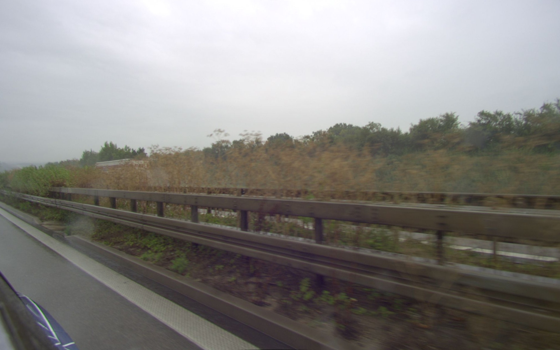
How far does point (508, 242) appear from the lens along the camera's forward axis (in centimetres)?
211

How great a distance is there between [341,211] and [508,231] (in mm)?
1674

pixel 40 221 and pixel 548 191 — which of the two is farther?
pixel 40 221

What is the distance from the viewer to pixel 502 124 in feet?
73.5

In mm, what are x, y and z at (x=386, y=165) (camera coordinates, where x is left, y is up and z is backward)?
(-1255, 97, -3305)

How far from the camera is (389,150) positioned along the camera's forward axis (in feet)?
95.2

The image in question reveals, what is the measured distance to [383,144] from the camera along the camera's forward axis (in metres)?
29.2

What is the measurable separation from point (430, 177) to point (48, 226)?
11323mm

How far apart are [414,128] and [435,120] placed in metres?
2.13

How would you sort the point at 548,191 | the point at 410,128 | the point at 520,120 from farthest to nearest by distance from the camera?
the point at 410,128, the point at 520,120, the point at 548,191

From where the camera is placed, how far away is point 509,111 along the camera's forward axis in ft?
74.1

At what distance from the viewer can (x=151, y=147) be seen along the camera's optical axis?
26.1 feet

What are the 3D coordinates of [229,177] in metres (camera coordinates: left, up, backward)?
(0.85, -0.06, -5.30)

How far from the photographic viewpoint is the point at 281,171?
4869 millimetres

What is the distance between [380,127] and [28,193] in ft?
92.7

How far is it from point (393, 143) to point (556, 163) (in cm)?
2797

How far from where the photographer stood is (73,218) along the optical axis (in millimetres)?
10650

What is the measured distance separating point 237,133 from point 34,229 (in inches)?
324

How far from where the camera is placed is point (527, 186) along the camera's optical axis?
250 centimetres

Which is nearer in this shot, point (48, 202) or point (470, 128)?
point (48, 202)

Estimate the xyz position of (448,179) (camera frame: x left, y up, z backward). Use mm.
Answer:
(-1602, -46, -2693)

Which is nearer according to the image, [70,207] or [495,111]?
[70,207]

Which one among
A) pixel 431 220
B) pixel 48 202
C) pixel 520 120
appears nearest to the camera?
pixel 431 220
